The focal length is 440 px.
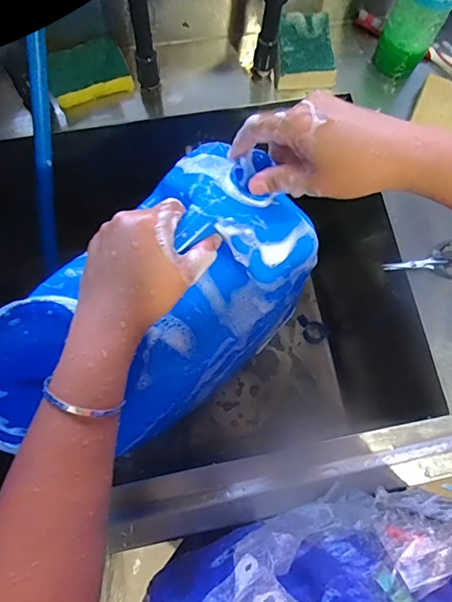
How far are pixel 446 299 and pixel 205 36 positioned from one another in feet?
1.522

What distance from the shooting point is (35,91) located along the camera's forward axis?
520mm

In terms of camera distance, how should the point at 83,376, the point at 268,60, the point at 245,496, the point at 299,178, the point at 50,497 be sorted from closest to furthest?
the point at 50,497 < the point at 83,376 < the point at 299,178 < the point at 245,496 < the point at 268,60

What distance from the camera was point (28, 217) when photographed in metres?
0.614

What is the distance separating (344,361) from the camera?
83.3cm

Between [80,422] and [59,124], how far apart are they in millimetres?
472

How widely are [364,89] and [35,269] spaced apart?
52.6cm

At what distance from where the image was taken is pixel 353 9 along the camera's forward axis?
0.615m

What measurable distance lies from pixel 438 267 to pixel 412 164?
0.273m

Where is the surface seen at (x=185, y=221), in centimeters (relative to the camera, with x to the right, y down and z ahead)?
(-3.2, -6.3, 35.3)

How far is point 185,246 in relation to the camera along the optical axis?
34.9 centimetres

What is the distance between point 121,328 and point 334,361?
2.001 feet

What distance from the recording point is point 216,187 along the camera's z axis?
362mm

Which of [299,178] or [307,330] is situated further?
[307,330]

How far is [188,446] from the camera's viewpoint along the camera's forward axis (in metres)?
0.776

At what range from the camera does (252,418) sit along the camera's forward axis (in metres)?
0.808

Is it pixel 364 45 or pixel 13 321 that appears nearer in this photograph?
pixel 13 321

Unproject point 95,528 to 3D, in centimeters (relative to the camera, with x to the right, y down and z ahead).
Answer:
(-8.3, 14.4, 27.9)

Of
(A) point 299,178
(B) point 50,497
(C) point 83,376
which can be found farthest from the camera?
(A) point 299,178

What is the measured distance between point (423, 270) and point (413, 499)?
0.303 m

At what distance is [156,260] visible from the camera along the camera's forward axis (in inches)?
12.38

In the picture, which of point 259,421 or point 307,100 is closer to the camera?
point 307,100

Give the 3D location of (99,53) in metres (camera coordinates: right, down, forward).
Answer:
(-0.161, -0.314, 0.560)
